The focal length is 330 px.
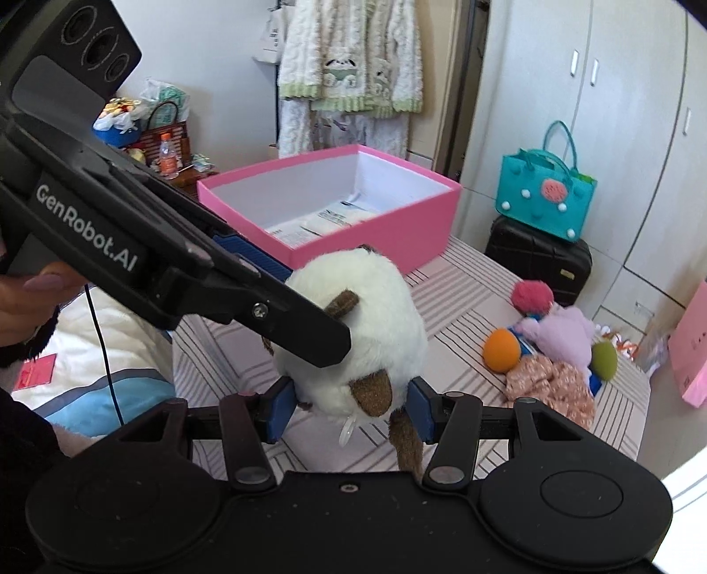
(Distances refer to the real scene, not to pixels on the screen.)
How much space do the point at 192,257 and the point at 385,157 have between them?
0.48m

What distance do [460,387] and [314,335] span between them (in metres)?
0.24

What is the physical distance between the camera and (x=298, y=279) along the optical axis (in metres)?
0.14

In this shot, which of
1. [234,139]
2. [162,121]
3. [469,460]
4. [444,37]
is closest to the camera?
[469,460]

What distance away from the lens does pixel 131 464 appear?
0.170 feet

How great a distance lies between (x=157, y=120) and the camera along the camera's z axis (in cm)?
99.7

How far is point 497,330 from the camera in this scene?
0.32 metres

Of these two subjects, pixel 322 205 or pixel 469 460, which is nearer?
pixel 469 460

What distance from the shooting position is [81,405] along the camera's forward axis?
0.44 metres

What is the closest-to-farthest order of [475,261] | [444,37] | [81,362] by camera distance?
[475,261]
[81,362]
[444,37]

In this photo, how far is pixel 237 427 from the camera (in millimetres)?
77

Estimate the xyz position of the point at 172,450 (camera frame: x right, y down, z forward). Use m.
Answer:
(-0.039, 0.032, 0.060)

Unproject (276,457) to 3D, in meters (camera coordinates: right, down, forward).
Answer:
(-0.057, 0.120, 0.241)

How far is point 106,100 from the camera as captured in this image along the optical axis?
0.11 meters

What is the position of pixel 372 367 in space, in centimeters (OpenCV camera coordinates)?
(0.9, 2.3, 12.4)

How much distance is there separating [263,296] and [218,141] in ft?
5.28

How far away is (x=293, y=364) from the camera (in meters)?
0.14

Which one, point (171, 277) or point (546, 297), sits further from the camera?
point (546, 297)

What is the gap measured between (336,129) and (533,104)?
0.94 metres

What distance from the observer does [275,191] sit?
44.5 cm

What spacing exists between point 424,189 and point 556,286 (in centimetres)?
69.5

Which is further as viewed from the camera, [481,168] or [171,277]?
[481,168]

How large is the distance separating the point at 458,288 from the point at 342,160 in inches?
10.85
